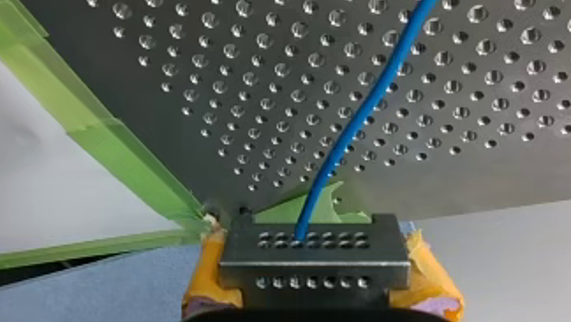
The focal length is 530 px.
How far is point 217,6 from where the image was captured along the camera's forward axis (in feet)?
0.858

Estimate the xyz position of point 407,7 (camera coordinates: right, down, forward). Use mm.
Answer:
(57, -71, 247)

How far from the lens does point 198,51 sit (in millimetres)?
286

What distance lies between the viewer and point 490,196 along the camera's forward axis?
13.66 inches

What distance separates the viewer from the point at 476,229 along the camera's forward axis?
1.954ft

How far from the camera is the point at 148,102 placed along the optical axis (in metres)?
0.324

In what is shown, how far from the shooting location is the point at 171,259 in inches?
19.51

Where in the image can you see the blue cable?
(362, 113)

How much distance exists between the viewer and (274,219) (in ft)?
1.295

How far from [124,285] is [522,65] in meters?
0.417

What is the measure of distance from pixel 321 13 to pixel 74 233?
13.11 inches

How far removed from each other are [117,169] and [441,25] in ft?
0.804

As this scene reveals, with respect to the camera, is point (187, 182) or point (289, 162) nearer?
point (289, 162)

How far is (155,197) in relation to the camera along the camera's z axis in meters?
0.407

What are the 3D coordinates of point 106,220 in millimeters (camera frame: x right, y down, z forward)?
(-151, 51, 453)

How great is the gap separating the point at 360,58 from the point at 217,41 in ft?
0.244

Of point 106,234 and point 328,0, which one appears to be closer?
point 328,0

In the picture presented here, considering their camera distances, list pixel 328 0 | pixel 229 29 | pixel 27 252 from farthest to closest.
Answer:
pixel 27 252 → pixel 229 29 → pixel 328 0
